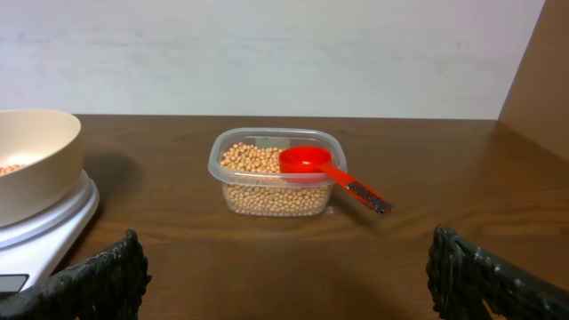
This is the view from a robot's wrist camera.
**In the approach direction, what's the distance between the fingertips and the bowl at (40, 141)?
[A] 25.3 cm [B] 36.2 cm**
A

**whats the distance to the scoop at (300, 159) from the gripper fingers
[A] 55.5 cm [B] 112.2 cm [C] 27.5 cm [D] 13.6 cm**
C

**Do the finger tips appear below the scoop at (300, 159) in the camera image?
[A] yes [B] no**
A

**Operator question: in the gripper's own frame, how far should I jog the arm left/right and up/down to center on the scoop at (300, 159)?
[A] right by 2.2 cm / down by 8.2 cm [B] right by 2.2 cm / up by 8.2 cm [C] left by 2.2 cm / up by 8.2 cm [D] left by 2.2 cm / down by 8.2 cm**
A

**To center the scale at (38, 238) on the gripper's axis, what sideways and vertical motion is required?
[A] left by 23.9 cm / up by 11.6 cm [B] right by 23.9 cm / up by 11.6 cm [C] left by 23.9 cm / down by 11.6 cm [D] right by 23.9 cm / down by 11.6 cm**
C

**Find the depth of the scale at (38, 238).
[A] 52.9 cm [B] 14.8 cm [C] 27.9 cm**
C

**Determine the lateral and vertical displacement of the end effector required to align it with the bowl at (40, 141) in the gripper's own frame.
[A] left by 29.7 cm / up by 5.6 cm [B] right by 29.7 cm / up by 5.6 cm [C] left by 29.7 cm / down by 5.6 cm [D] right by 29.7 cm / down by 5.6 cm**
C

